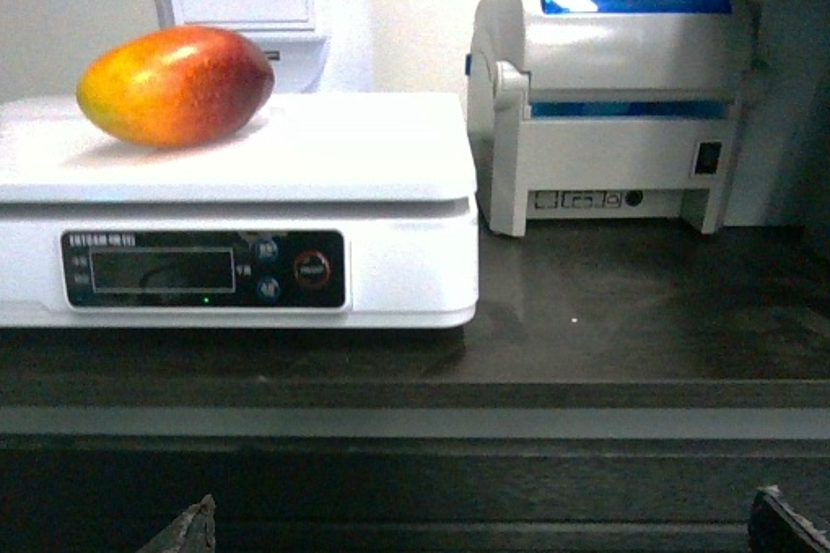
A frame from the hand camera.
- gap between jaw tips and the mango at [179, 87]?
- 30.6 centimetres.
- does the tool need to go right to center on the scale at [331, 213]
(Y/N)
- N.
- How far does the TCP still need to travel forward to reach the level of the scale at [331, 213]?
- 22.8 centimetres.
